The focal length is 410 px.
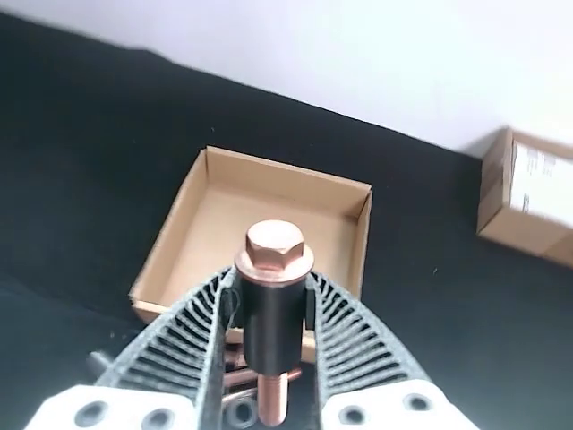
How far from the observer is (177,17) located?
0.44 meters

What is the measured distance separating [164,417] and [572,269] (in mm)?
439

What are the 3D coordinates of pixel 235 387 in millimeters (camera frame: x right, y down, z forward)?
(-32, 126, 288)

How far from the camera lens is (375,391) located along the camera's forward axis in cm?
7.9

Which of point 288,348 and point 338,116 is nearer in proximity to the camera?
point 288,348

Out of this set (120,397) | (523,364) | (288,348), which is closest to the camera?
(120,397)

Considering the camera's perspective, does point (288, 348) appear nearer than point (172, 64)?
Yes

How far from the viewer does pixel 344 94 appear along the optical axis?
45.0cm

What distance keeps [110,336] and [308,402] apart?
154 mm

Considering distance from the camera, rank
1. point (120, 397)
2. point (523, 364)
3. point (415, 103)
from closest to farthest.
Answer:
point (120, 397) < point (523, 364) < point (415, 103)

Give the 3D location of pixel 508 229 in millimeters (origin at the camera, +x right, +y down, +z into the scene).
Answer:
(213, 20, 382)

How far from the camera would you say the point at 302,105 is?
481mm

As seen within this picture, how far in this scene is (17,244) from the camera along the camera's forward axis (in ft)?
1.11

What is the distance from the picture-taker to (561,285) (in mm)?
381

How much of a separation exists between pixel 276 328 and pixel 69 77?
45.5 cm

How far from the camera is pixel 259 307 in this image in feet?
0.39

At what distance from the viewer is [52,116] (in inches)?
16.79

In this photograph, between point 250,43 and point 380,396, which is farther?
point 250,43

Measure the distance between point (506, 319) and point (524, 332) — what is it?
0.056 ft

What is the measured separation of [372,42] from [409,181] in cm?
14.6

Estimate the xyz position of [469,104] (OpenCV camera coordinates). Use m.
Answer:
(0.191, -0.106, 0.415)

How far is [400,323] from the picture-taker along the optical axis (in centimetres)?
34.1

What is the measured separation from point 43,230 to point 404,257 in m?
0.32
